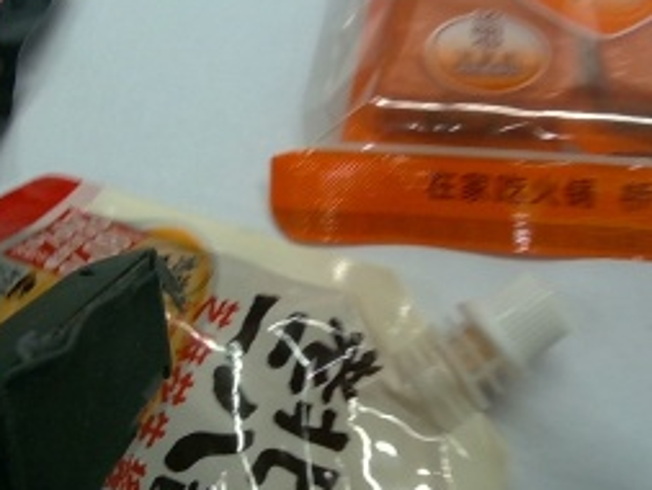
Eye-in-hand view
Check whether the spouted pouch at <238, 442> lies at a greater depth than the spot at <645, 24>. no
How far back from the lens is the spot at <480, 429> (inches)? 5
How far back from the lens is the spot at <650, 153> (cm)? 15
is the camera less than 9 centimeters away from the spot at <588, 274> no
